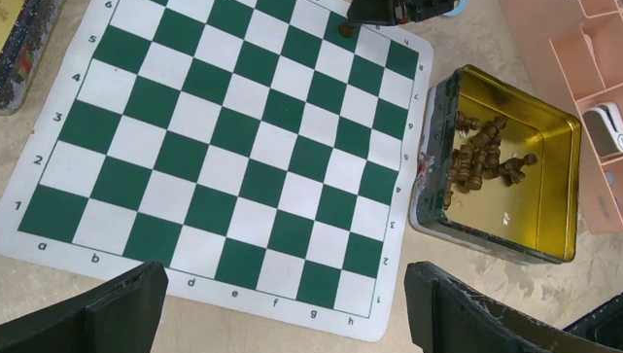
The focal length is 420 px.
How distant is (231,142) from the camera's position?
0.375 metres

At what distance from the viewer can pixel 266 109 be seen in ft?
1.294

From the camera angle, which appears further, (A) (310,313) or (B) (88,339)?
(A) (310,313)

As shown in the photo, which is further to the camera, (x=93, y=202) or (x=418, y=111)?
(x=418, y=111)

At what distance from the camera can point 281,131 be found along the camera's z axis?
39.5 cm

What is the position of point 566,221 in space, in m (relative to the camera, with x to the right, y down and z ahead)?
(0.274, 0.048, 0.444)

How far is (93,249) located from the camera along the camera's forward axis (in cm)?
31.7

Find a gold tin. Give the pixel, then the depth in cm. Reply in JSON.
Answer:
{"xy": [556, 196], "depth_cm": 46.7}

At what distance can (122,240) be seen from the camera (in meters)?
0.325

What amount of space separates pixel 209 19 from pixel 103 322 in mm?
349

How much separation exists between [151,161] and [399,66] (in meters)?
0.279

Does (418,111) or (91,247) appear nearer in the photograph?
(91,247)

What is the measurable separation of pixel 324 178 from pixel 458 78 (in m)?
0.171

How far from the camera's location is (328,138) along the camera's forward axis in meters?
0.411

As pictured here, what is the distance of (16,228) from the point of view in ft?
0.991

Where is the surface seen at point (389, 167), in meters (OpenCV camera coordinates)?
(0.079, -0.009, 0.428)

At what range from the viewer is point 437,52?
49.0 centimetres

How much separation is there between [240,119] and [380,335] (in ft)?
0.783
